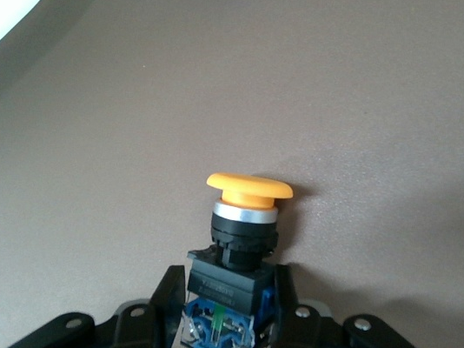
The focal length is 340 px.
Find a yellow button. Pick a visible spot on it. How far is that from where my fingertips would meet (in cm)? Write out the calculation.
Where the fingertips would meet: pixel (231, 284), depth ≈ 16.4 cm
Yellow button: pixel (248, 191), depth ≈ 14.3 cm
Ahead = object depth - fingertip depth = 14.3 - 16.4 = -2.1 cm
Right of the fingertips ≈ 0.9 cm
Down from the fingertips ≈ -4.7 cm
Distance = √(ahead² + right² + down²) = √((-2.1)² + 0.9² + (-4.7)²) = 5.2 cm
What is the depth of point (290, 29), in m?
0.180
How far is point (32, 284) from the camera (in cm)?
25.7
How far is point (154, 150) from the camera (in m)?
0.215
